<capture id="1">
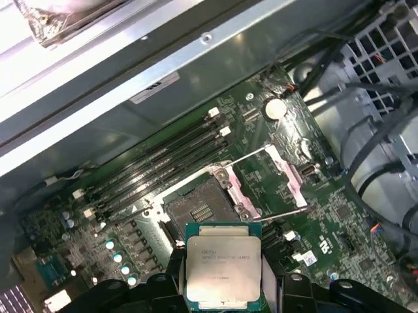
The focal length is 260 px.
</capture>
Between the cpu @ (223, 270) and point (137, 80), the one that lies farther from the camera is the cpu @ (223, 270).
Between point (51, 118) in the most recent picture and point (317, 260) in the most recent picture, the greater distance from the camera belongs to point (317, 260) in the most recent picture.
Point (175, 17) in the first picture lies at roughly 104 mm from the camera.
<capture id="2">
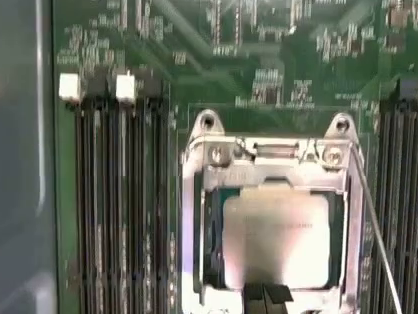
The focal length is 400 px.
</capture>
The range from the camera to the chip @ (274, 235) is 161 mm.
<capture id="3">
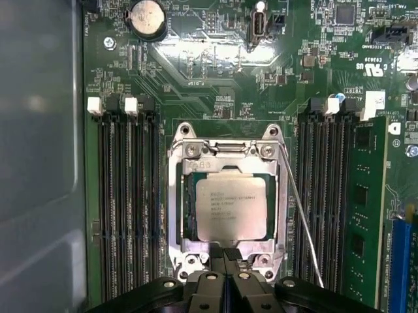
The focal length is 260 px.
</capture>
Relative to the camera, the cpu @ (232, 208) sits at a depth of 160 mm.
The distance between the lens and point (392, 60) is 166 mm.
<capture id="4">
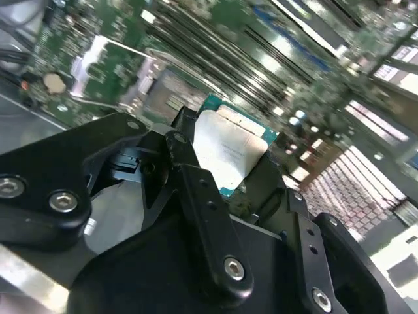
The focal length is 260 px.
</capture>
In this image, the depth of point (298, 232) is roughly 92 mm.
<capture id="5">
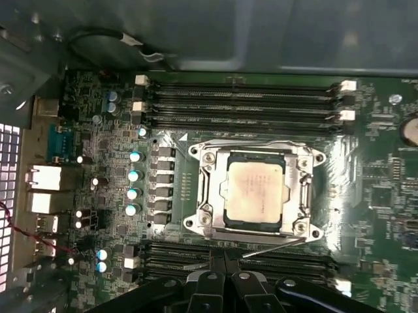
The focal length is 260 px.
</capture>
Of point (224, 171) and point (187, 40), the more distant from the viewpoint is point (224, 171).
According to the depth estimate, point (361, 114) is 192 mm from the camera.
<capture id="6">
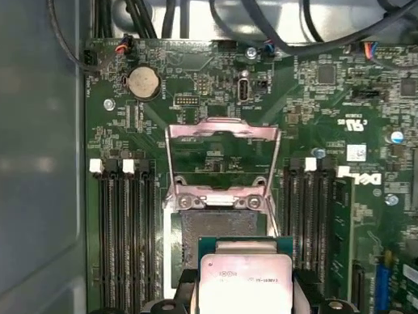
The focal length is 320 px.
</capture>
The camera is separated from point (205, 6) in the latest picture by 230 mm.
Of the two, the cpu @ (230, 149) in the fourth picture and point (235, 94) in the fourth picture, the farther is point (235, 94) in the fourth picture.
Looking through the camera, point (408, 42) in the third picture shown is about 164 mm away.
